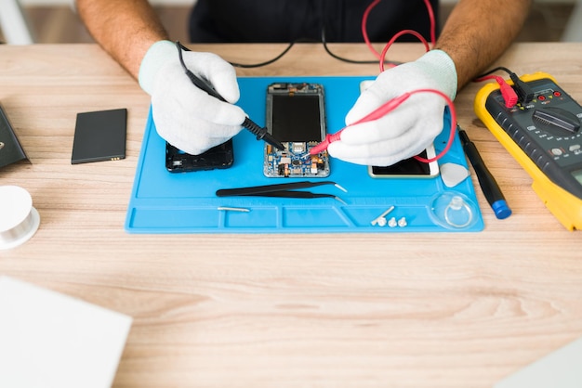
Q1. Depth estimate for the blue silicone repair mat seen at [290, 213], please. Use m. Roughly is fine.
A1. Maybe 0.68 m.

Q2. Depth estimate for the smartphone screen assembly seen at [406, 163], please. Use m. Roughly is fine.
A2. Maybe 0.72 m.

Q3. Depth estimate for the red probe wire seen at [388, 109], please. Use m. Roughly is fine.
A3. Maybe 0.67 m.

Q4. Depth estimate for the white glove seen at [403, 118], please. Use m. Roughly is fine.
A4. Maybe 0.68 m.

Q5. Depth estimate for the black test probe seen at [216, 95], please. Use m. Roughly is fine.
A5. Maybe 0.70 m.

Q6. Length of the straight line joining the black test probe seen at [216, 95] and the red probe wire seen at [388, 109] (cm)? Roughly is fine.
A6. My estimate is 18 cm.

